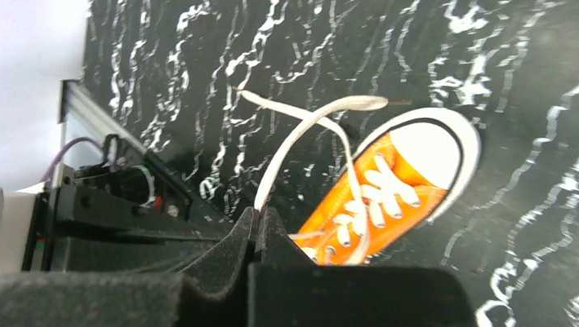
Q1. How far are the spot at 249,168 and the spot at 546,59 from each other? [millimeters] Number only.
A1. 308

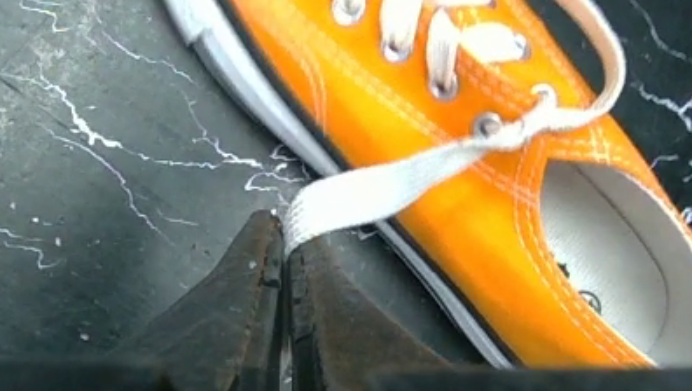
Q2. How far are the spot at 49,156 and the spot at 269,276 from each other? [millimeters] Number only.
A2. 130

